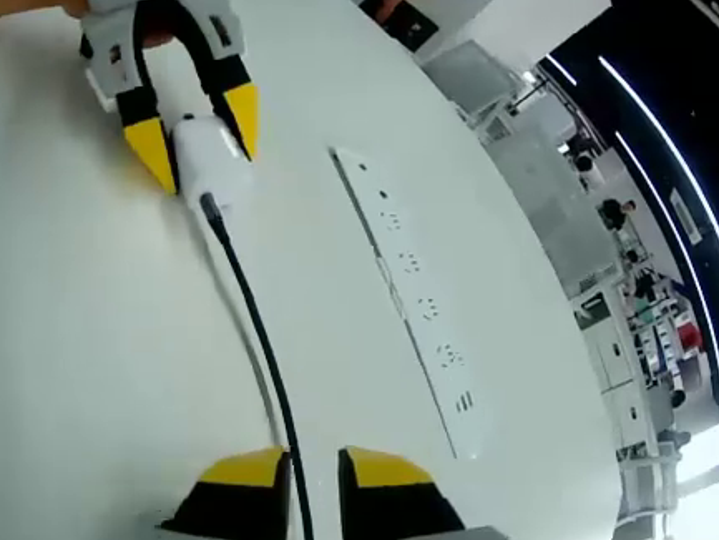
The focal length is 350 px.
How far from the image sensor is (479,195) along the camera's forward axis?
1.844ft

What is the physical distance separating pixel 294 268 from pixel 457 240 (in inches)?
9.55

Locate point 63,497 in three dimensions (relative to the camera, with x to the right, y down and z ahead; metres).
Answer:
(-0.112, 0.087, 0.076)

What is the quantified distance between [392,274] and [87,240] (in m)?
0.214

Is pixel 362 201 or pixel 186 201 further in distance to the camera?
pixel 362 201

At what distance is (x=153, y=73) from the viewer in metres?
0.224

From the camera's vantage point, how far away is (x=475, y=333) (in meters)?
0.325

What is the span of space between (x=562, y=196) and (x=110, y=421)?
3.091 ft

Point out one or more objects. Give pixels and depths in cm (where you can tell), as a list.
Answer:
- recessed power strip (414,298): 28.1 cm
- cable (266,348)

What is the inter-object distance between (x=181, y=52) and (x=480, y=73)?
1899mm

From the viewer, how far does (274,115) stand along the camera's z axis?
0.294 meters

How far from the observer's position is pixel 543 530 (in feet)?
0.868

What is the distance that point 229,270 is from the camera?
0.185 meters

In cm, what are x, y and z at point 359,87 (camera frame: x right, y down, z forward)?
(0.7, -27.5, 47.7)

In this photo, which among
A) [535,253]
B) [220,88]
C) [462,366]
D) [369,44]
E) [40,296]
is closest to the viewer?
[40,296]

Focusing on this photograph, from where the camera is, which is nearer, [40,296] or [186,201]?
[40,296]

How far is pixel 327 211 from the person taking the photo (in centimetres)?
26.8

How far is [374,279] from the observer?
0.866 ft
